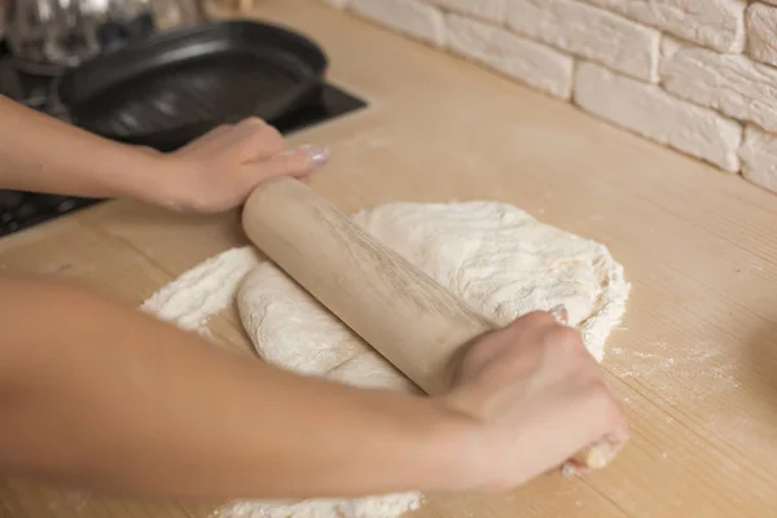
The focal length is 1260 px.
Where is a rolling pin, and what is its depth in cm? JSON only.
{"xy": [369, 286], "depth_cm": 89.1}
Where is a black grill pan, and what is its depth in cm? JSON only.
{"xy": [193, 83], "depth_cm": 129.0}
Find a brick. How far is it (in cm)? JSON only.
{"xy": [658, 115], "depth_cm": 112.6}
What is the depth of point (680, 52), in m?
1.082
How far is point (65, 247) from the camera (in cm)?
105.5
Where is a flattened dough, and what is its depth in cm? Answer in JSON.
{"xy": [462, 264], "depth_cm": 95.9}
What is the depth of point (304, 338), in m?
0.914
